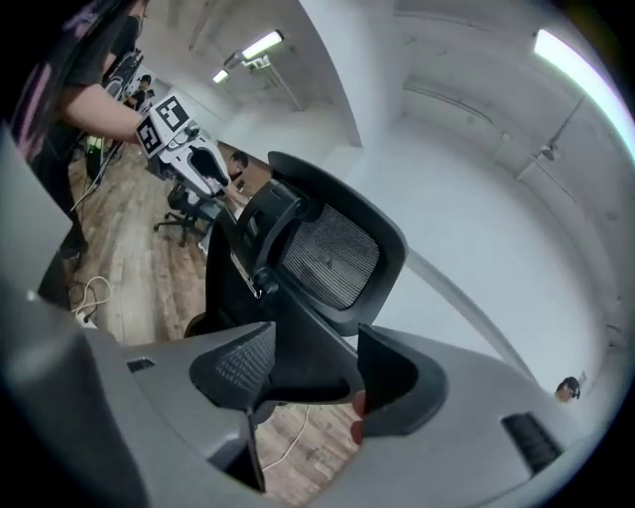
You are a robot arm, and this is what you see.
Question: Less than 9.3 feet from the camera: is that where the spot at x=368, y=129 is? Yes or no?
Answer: yes

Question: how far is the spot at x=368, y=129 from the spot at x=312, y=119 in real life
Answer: 6 feet

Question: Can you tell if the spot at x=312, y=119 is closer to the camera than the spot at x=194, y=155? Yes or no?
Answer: no

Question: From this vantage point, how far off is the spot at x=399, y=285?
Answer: 5 feet

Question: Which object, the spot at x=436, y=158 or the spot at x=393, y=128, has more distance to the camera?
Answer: the spot at x=393, y=128

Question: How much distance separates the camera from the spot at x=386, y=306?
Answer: 5 feet

